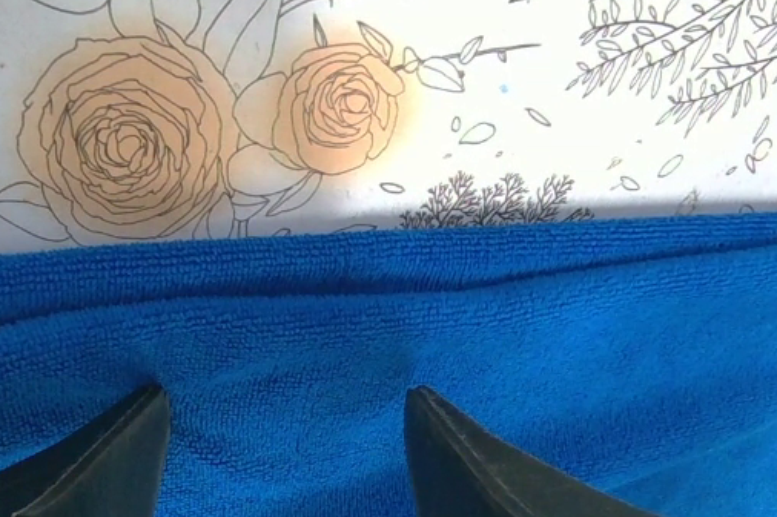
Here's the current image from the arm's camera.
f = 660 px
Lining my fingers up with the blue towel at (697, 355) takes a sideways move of 12.0 centimeters right.
